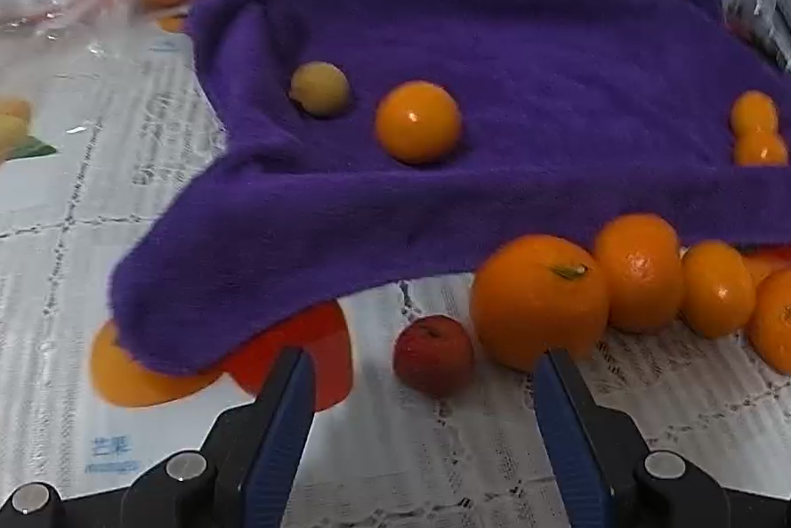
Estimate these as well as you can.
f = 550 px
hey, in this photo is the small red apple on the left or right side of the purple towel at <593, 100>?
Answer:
Left.
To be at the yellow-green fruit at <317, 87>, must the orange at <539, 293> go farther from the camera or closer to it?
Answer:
Farther.
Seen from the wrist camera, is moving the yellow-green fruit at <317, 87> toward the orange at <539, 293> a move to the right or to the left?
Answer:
Right.
